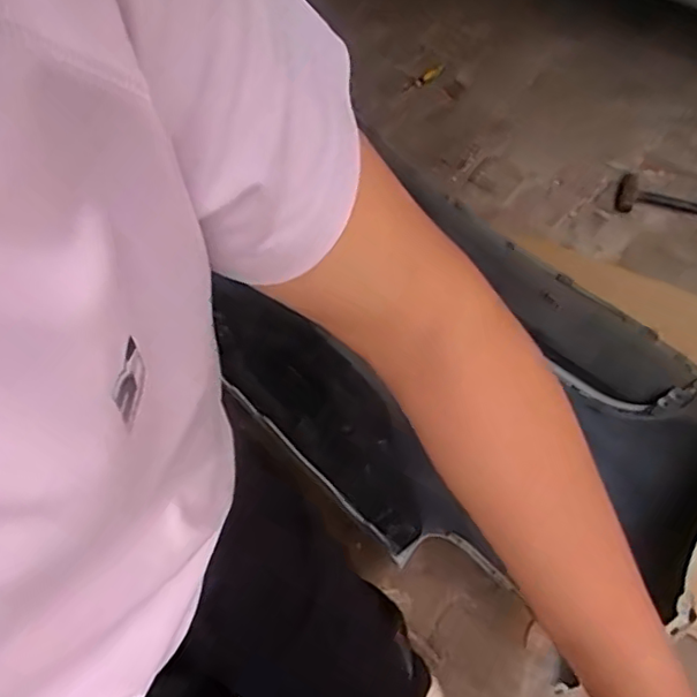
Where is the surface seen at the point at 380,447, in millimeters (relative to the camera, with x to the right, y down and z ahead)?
(65, 197, 1337)

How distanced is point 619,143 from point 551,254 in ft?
1.187

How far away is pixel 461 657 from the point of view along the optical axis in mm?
1226

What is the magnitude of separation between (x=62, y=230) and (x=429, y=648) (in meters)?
1.241

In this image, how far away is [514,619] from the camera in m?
1.228

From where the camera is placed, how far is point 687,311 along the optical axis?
1.455 metres

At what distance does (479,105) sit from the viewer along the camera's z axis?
1.925 m

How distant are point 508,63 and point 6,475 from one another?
1.946 m

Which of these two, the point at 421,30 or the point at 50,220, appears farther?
the point at 421,30

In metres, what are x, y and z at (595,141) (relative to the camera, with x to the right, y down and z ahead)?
(0.641, -0.540, 1.712)

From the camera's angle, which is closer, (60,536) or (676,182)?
(60,536)

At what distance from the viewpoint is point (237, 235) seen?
0.216 m

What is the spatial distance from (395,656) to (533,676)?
564 millimetres

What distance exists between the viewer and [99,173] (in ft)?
0.541

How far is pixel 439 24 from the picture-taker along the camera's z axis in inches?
75.13

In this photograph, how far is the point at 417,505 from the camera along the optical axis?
1254 millimetres

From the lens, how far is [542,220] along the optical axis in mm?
1600

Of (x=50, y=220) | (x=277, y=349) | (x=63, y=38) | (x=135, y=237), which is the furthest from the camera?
(x=277, y=349)

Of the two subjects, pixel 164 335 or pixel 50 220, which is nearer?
pixel 50 220

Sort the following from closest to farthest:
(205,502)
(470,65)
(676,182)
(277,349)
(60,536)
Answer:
(60,536)
(205,502)
(277,349)
(676,182)
(470,65)

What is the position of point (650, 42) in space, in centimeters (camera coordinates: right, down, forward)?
(76.2, -77.3, 165.3)

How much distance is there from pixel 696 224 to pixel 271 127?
1.549 meters

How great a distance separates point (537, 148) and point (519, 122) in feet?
0.322
